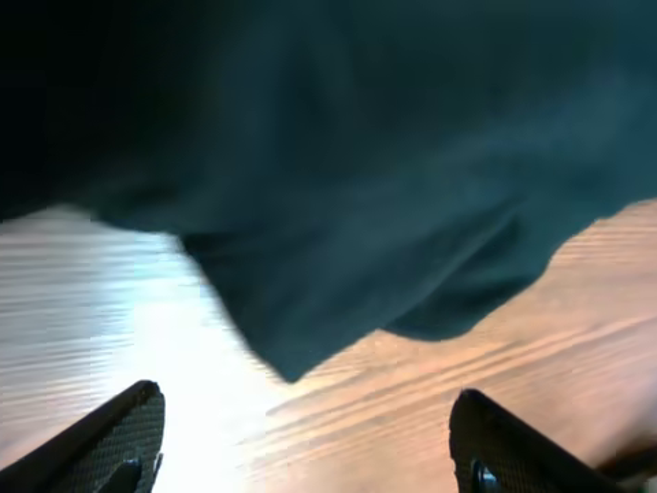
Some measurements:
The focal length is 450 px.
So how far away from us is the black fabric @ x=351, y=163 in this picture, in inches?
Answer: about 6.5 inches
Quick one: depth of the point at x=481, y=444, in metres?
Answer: about 0.081 metres
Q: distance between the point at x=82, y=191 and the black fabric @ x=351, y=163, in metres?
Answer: about 0.091 metres
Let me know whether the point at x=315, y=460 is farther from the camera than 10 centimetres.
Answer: yes
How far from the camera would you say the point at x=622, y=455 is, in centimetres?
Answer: about 48.8 centimetres
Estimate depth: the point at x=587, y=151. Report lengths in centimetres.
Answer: about 22.2 centimetres
